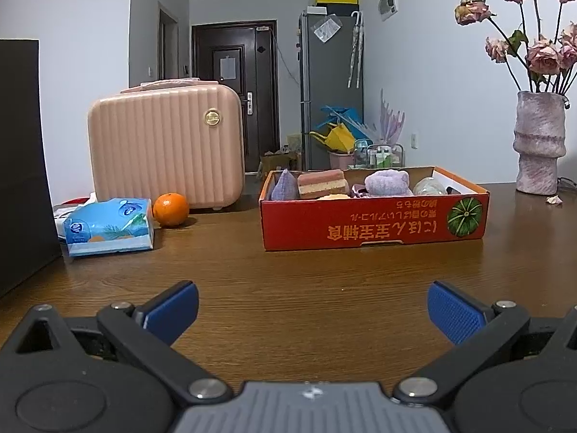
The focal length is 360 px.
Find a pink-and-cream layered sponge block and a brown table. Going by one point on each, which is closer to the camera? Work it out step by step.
Pink-and-cream layered sponge block: pixel (322, 183), depth ≈ 53.1 cm
Brown table: pixel (316, 272), depth ≈ 41.6 cm
Compare the depths: 41.6 < 53.1
Answer: brown table
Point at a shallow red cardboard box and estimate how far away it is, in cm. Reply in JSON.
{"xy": [374, 217], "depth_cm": 47.2}
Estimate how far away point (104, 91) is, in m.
2.441
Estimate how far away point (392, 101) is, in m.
2.422
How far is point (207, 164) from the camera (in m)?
0.634
